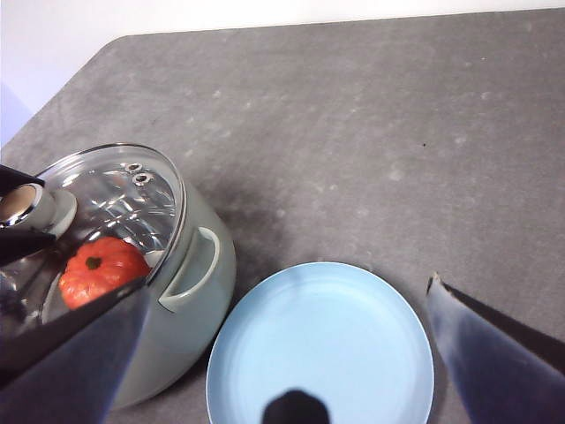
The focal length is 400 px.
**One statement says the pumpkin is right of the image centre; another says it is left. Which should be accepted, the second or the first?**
the second

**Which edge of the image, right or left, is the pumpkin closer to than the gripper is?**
left

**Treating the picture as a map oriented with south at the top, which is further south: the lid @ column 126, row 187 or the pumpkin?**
the lid

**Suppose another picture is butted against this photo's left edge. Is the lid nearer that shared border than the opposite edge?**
yes

